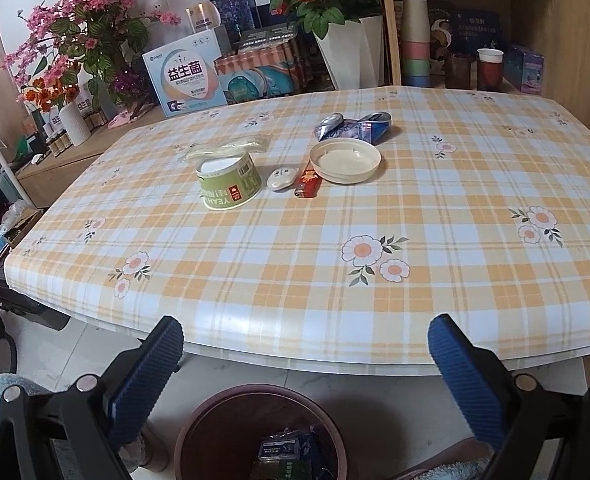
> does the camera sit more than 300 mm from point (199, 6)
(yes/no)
yes
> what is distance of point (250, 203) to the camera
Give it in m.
I'd say 0.379 m.
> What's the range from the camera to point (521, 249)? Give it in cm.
Estimated at 24.1 cm.
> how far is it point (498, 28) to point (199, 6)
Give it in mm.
About 901 mm apart.
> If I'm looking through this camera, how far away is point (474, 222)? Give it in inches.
11.0 in from the camera.
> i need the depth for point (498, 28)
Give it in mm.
Roughly 595 mm.
